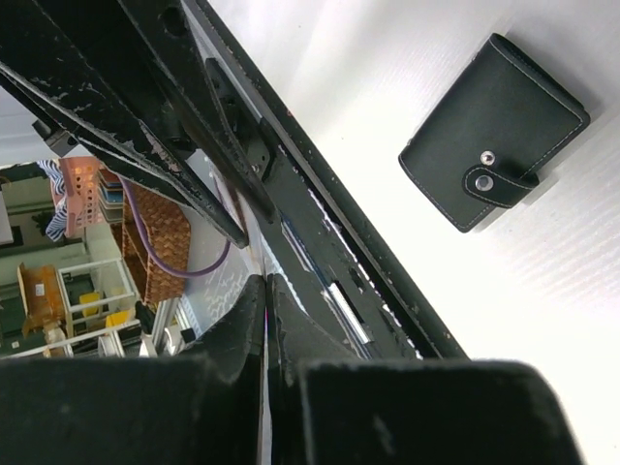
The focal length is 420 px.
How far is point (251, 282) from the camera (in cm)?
13.2
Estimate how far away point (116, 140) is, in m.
0.136
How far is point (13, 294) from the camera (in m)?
4.960
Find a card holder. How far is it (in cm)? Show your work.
Pixel: (507, 118)
Endpoints: (435, 204), (545, 73)
Size in the image = sqrt((545 - 435)^2 + (204 - 73)^2) = 171 px
Actual size: about 10.4 cm
Depth = focal length * actual size / size in the image = 420 * 10.4 / 171 = 25.5 cm
